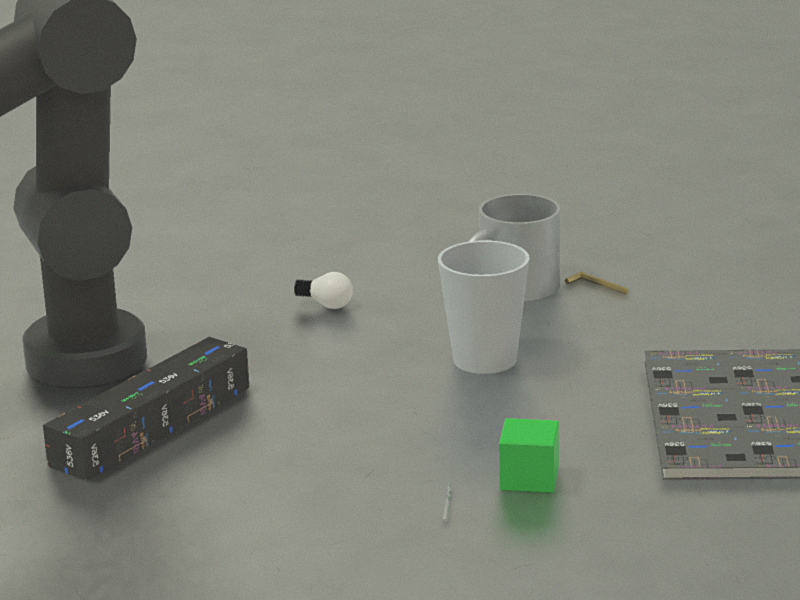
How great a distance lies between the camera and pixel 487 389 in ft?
6.001

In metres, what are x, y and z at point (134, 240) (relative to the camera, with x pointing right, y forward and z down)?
(-0.278, 2.173, -0.062)

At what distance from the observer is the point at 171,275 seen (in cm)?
208.5

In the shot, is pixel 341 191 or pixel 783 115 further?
pixel 783 115

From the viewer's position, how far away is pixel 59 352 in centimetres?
184.4

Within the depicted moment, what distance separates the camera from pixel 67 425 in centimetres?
170.3

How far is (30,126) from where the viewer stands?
8.264 feet

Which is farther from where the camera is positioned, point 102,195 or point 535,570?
point 102,195

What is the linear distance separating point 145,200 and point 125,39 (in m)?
0.538

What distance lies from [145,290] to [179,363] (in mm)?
263

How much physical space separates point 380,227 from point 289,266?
0.439ft

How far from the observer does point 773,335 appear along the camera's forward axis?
6.275 ft

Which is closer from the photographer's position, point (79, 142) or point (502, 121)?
point (79, 142)

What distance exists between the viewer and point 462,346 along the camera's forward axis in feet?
6.077

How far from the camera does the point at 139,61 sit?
2.747 meters

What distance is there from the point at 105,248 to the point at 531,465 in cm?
43.7

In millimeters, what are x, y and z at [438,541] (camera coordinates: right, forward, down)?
(30, 1593, 185)
